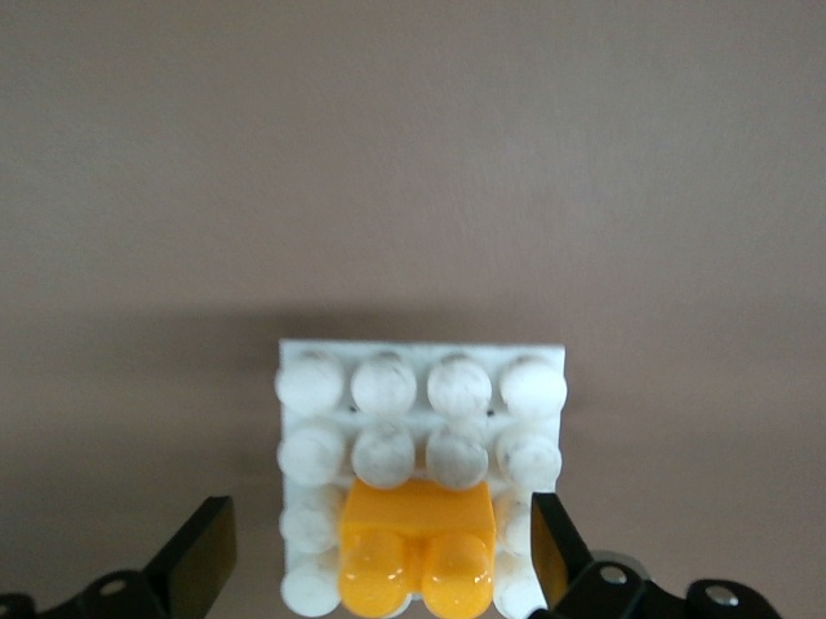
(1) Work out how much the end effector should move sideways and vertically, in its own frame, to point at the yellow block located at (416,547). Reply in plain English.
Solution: Move the gripper 0.010 m to the right and 0.023 m down.
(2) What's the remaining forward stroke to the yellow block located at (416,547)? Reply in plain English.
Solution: It's 0.014 m.
